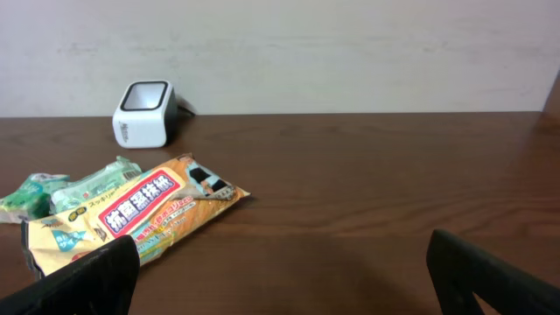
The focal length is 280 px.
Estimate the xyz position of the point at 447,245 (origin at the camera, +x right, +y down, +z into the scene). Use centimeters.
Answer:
(5.1, 2.7, 8.4)

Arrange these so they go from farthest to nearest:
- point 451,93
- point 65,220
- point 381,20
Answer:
point 451,93 → point 381,20 → point 65,220

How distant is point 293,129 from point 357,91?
16.1cm

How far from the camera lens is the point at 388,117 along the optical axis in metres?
0.58

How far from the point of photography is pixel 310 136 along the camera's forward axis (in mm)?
518

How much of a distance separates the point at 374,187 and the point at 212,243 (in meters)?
0.22

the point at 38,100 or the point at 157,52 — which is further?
the point at 38,100

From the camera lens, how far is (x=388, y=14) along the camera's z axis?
1.682 feet

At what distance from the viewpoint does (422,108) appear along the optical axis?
0.60 meters

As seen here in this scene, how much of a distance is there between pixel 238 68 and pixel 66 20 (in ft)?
1.09

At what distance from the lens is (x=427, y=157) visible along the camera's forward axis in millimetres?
448

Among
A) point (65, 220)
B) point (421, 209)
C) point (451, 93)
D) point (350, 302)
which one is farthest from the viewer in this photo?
point (451, 93)

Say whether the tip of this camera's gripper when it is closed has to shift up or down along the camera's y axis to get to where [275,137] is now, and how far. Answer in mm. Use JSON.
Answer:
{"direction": "up", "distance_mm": 69}

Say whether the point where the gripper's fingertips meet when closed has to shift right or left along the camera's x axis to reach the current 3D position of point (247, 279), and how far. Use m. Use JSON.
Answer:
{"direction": "left", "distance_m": 0.029}

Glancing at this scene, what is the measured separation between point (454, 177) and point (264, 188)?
0.886 ft

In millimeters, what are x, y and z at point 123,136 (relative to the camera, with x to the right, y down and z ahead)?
(-262, -35, 481)

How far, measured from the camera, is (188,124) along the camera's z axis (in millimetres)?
579

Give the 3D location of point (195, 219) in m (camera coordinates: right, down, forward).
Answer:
(-0.089, 0.068, 0.307)

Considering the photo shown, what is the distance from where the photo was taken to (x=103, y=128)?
1.880 ft

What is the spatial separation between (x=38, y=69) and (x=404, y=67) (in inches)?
29.16

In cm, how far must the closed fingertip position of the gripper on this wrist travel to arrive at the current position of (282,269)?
19.9

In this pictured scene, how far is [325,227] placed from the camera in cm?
32.6

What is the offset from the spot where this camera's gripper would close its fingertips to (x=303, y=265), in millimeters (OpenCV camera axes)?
(26, 74, 188)

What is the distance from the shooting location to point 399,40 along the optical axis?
21.03 inches

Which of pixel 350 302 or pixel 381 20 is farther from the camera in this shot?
pixel 381 20

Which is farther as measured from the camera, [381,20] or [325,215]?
[381,20]

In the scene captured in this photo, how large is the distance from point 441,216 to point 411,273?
0.10 meters
